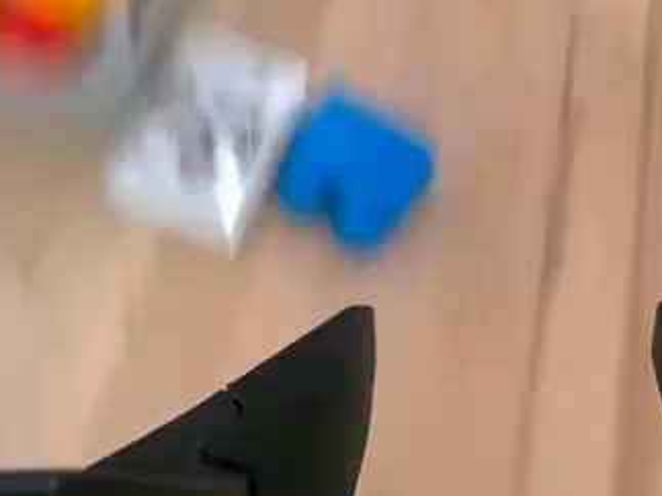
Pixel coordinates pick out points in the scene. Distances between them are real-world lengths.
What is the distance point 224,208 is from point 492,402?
0.155 meters

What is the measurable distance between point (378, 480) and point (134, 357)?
0.122m

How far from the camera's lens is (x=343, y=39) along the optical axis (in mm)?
368

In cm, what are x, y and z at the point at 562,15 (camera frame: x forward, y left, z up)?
(37.6, -13.9, 14.0)

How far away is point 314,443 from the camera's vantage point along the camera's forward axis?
7.7 cm

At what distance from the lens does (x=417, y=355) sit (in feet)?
1.044

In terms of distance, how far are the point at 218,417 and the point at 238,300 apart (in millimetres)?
255

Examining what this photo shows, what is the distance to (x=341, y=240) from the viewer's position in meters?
0.314

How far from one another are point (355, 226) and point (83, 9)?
0.144m

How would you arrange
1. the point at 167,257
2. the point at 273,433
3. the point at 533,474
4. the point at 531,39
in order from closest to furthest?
1. the point at 273,433
2. the point at 533,474
3. the point at 167,257
4. the point at 531,39

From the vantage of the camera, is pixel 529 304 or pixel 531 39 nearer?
pixel 529 304

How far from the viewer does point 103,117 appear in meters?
0.319

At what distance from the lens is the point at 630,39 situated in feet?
1.219

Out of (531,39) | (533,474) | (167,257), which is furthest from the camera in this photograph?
(531,39)

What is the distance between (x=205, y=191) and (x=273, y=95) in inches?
2.34

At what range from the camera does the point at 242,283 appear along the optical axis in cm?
32.8

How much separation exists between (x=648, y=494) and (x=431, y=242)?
6.28 inches

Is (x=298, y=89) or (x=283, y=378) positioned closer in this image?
(x=283, y=378)

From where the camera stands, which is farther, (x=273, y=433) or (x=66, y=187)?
(x=66, y=187)

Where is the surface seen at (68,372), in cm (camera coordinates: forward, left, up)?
(31.7, 11.2, -5.4)

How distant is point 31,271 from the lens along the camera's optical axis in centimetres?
32.9

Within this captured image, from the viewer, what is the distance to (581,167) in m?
0.347

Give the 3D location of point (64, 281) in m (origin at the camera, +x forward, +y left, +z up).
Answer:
(0.328, 0.119, -0.015)
